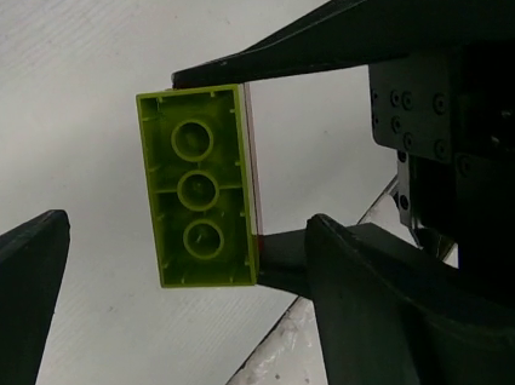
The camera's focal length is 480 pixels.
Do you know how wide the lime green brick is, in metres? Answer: 0.03
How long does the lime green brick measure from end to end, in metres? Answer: 0.06
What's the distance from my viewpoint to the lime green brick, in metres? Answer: 0.15
